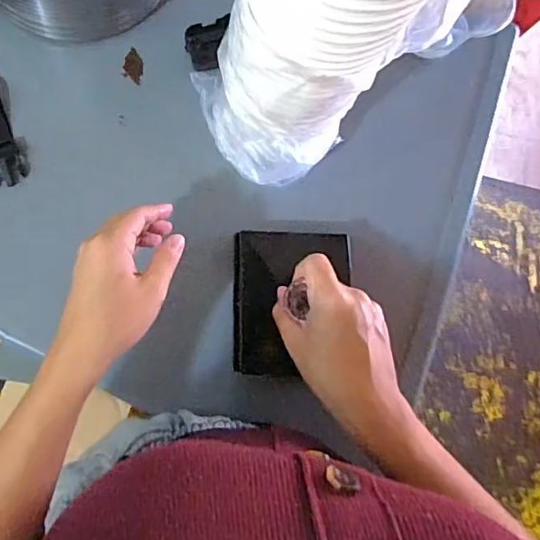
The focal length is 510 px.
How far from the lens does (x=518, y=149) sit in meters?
1.566

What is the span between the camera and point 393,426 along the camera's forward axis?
40.3 cm

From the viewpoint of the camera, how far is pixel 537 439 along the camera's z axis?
143.0 cm

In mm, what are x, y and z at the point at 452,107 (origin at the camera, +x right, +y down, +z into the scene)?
(191, -182, 576)

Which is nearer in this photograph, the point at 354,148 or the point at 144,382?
the point at 144,382

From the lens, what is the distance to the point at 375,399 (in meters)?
0.407

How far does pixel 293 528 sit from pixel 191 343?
28.3 centimetres

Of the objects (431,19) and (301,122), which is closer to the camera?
(431,19)

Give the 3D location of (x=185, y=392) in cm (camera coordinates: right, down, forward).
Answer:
(-8.5, 10.8, 50.5)

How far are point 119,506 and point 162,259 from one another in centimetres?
17.7

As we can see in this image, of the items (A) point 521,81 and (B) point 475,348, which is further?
(A) point 521,81

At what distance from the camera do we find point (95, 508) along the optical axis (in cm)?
23.6

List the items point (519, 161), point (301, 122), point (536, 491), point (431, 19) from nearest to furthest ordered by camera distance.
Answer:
point (431, 19), point (301, 122), point (536, 491), point (519, 161)

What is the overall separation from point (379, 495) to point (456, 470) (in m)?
0.153

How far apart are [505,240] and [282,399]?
1.142m

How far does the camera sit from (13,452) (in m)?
0.320

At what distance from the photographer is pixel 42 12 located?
47.4 centimetres

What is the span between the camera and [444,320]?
140.2cm

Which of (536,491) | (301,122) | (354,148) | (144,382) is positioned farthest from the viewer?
(536,491)

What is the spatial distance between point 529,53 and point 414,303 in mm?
1413

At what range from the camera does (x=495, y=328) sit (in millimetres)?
1449

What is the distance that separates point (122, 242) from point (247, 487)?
0.581 ft

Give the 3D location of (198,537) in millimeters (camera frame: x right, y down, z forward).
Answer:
(-33, 104, 231)
